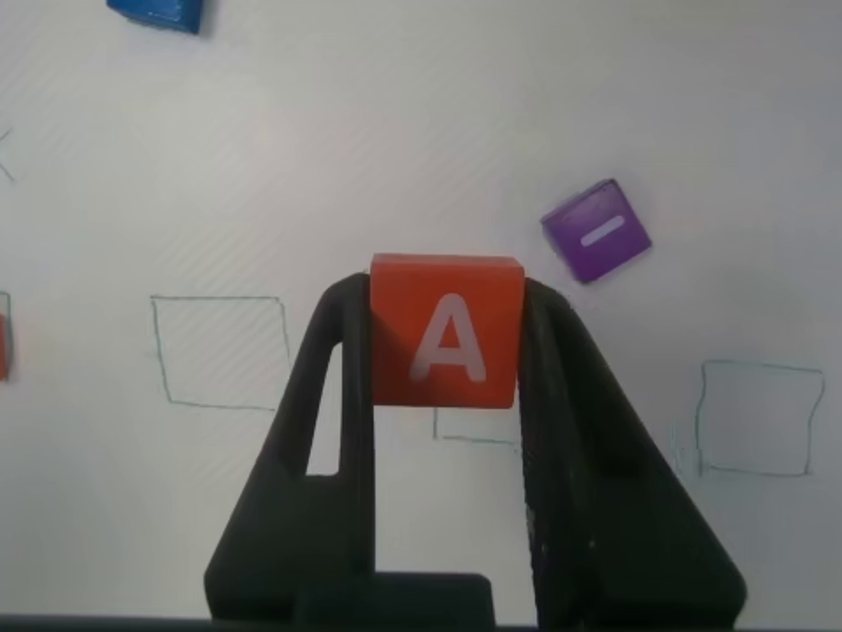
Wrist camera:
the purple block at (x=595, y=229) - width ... 30 mm
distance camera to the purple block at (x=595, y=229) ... 212 mm
